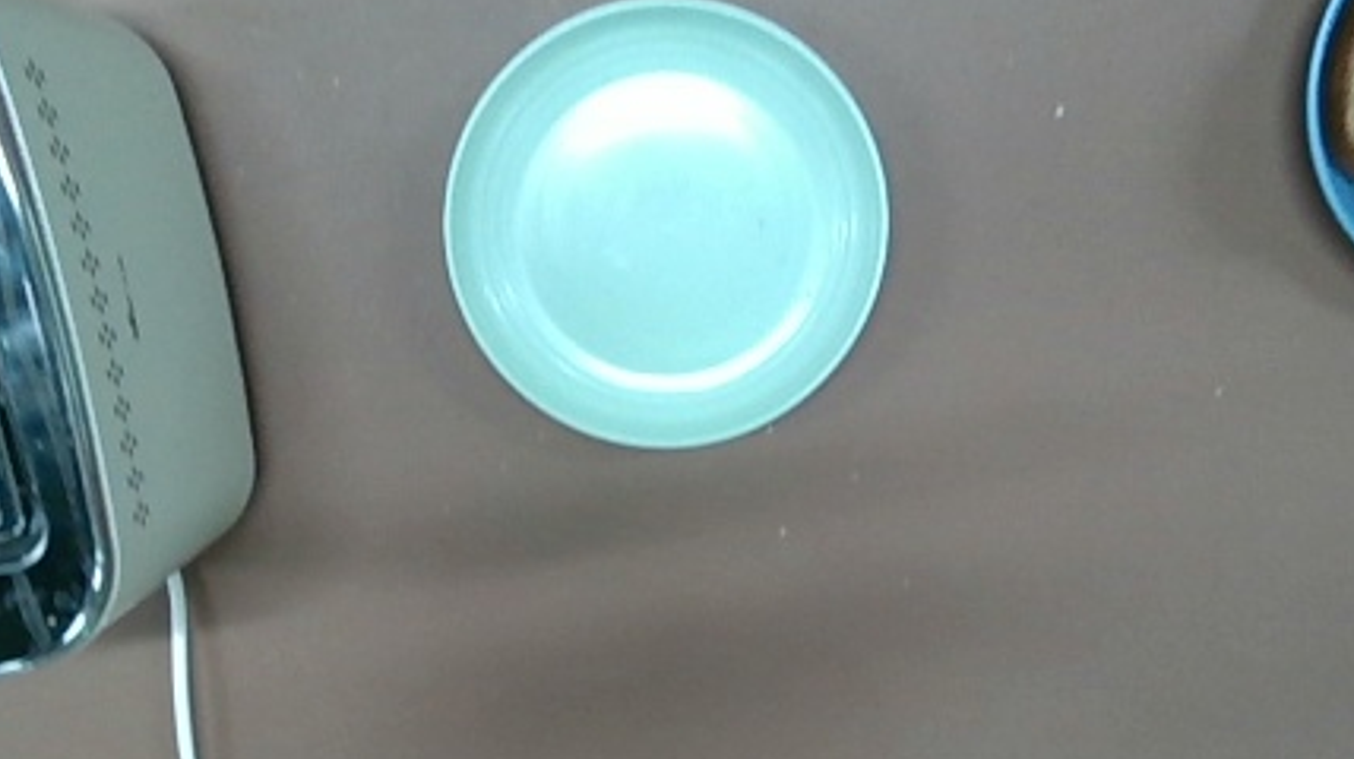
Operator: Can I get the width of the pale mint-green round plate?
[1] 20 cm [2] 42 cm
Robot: 1
